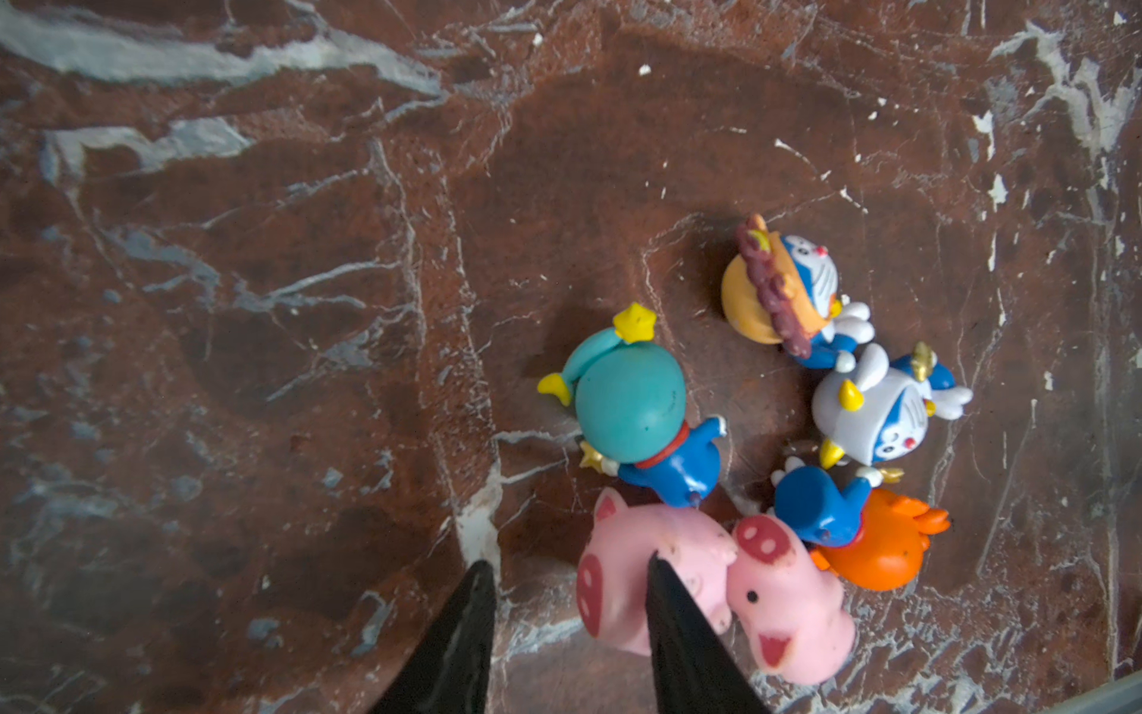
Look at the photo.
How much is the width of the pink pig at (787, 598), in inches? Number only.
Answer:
1.1
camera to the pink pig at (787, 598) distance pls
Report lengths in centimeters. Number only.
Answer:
10.7
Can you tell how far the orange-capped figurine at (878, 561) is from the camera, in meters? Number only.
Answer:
0.119
